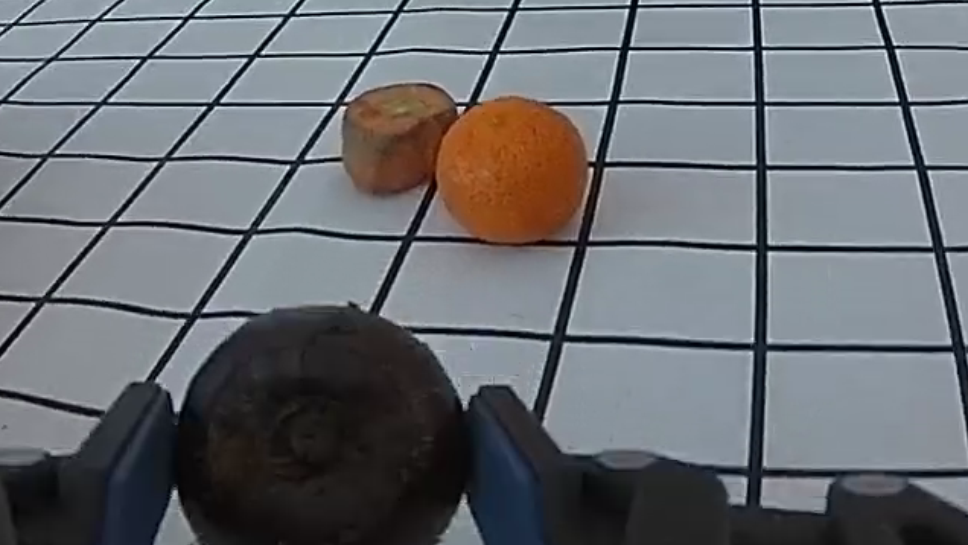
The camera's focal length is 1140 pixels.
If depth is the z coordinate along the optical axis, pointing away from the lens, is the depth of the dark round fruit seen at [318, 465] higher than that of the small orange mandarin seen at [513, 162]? No
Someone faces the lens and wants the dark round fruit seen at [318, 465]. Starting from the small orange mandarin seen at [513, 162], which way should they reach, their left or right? Right
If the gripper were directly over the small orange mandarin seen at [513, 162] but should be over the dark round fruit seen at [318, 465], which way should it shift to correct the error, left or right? Left
